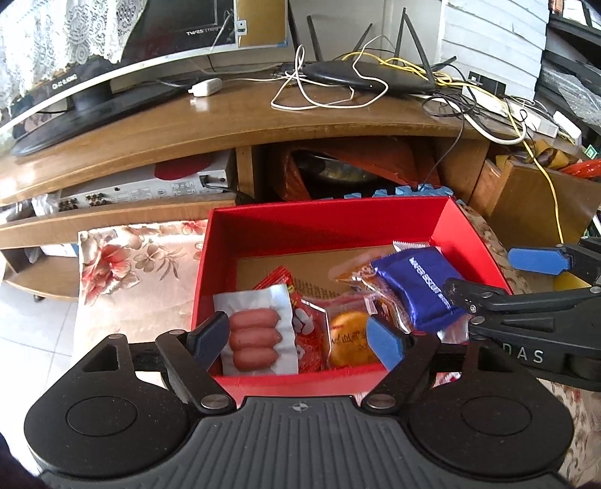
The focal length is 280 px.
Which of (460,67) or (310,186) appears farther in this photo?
(460,67)

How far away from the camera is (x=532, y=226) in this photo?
0.42 m

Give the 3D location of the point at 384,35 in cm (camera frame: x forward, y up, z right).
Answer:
(52.6, 54.9, 21.2)

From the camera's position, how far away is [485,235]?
354 mm

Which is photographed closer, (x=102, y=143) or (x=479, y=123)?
(x=102, y=143)

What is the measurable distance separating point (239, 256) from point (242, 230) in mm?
36

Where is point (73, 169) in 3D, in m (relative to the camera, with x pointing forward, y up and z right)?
(0.263, 0.109, -0.293)

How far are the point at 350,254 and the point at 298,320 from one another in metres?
0.12

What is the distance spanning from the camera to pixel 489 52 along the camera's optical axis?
0.48m

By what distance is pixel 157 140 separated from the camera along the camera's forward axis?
287 millimetres

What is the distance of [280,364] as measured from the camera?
0.22m

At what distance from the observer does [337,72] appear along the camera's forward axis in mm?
414

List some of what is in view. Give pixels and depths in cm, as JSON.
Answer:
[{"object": "red box", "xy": [466, 225], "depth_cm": 27.7}]

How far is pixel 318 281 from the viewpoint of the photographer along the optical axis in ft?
1.01

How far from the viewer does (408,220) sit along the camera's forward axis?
1.067 ft

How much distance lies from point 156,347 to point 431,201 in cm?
31.8

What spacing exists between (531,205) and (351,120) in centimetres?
38.0

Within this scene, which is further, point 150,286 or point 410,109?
point 410,109
